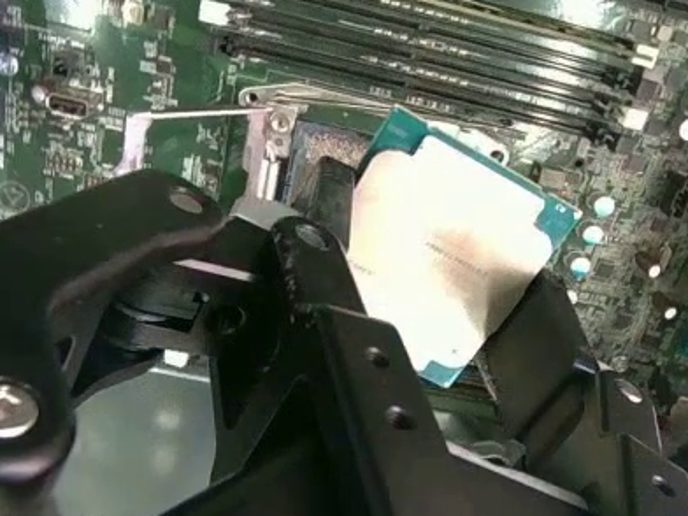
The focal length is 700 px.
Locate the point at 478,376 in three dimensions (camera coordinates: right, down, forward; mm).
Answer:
(60, 53, 304)

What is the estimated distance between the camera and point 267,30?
0.25 metres

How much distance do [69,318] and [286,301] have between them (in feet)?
0.09

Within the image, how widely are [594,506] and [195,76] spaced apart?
0.21 m

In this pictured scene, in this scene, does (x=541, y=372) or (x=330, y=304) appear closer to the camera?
(x=330, y=304)

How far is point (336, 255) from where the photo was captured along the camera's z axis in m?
0.11

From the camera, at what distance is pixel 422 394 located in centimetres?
8.4

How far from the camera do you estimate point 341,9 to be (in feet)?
0.81

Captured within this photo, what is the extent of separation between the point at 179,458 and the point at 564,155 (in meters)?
0.18

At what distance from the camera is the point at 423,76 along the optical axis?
0.25 m

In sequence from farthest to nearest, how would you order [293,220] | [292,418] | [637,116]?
1. [637,116]
2. [293,220]
3. [292,418]

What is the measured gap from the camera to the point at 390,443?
73mm

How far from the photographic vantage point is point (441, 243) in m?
0.14

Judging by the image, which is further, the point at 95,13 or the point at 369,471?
the point at 95,13

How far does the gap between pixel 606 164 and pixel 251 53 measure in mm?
140

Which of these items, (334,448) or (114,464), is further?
(114,464)

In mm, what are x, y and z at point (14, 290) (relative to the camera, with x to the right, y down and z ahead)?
(-35, 4, 76)

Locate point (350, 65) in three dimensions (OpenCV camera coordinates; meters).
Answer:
(0.003, -0.069, 0.252)

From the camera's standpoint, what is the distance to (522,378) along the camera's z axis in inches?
5.34

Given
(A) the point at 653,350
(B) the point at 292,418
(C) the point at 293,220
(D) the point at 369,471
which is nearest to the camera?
(D) the point at 369,471

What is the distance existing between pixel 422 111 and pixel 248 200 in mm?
146

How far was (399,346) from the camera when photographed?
9.1 cm

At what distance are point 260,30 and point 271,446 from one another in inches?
7.48
